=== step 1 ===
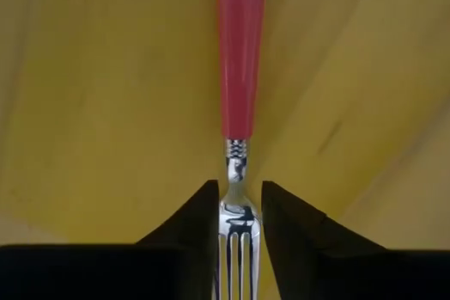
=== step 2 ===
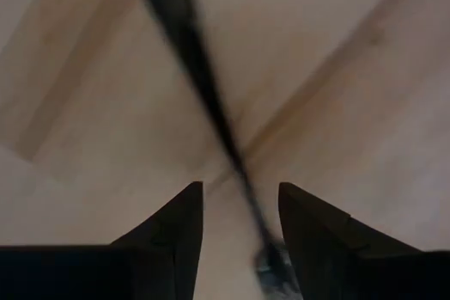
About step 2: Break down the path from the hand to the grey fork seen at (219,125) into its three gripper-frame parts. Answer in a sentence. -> The TCP reaches the grey fork seen at (219,125) after a tool-frame translation of 0.011 m to the left, 0.024 m up and 0.017 m forward.
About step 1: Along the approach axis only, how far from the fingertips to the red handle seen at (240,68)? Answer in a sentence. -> The forward distance from the fingertips along the gripper's axis to the red handle seen at (240,68) is 0.008 m.
